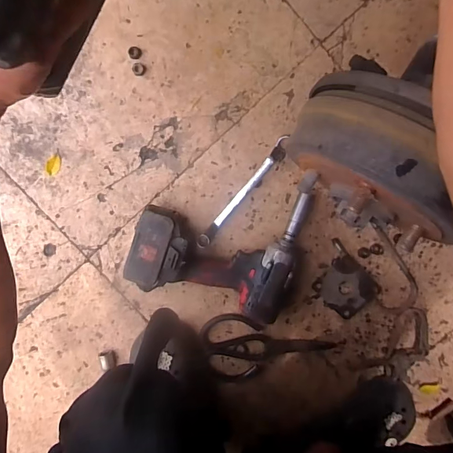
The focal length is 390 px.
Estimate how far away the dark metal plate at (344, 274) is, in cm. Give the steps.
Edge pixels: (331, 240), (376, 290)
Real size parallel to the image plane ≈ 10.9 cm
Apparent size = sqrt((376 - 331)^2 + (290 - 240)^2) = 67 px
Depth = focal length * real size / apparent size = 390 * 10.9 / 67 = 63.4 cm
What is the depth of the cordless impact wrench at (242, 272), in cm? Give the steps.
Edge pixels: (127, 255), (298, 255)
Real size parallel to the image plane ≈ 26.0 cm
Apparent size = 298 - 127 = 171 px
Depth = focal length * real size / apparent size = 390 * 26.0 / 171 = 59.3 cm
